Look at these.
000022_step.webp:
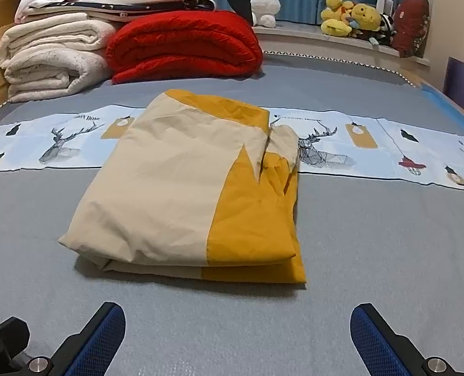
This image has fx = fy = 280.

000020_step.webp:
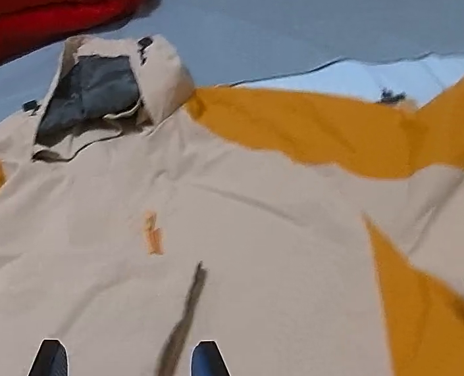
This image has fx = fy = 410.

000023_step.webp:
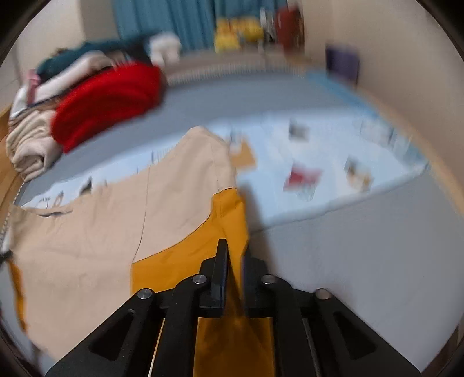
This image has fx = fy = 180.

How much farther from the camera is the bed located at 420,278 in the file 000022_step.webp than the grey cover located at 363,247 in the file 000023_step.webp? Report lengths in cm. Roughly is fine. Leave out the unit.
12

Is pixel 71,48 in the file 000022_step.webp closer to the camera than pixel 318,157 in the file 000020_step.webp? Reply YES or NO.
NO

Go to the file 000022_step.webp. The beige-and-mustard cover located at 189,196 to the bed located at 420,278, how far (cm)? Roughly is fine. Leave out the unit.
34

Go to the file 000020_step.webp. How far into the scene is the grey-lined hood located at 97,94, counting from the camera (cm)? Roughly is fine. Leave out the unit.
41

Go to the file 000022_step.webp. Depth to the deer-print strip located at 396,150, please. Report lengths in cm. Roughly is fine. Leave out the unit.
61

